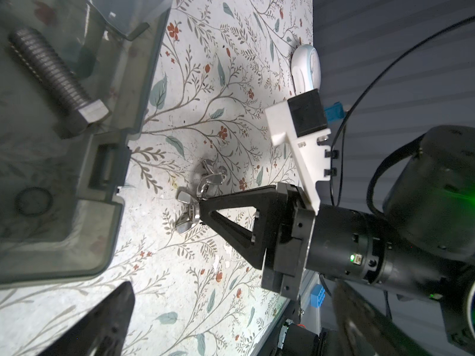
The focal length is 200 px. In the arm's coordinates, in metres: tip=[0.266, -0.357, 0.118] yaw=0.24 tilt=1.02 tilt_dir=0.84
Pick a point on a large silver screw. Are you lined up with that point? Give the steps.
Large silver screw: pixel (52, 80)
Going straight down, the gripper lands at: (123, 252)
Offset right in the picture ~ -0.048 m
Offset up in the picture ~ 0.101 m
Picture right, in the arm's axes = (cos(yaw), sin(yaw)) = (cos(0.24), sin(0.24)) = (0.971, 0.238)
Picture up, in the arm's axes = (-sin(yaw), cos(yaw)) = (-0.238, 0.971)
Move = offset right * picture right + offset up * picture up = -0.048 * (0.971, 0.238) + 0.101 * (-0.238, 0.971) = (-0.071, 0.087) m
Goal = tip + move = (0.266, -0.357) + (-0.071, 0.087) = (0.195, -0.270) m
Length of the move = sqrt((-0.071)**2 + 0.087**2) = 0.112 m
Lined up (within 0.02 m)? 0.112 >= 0.02, so no
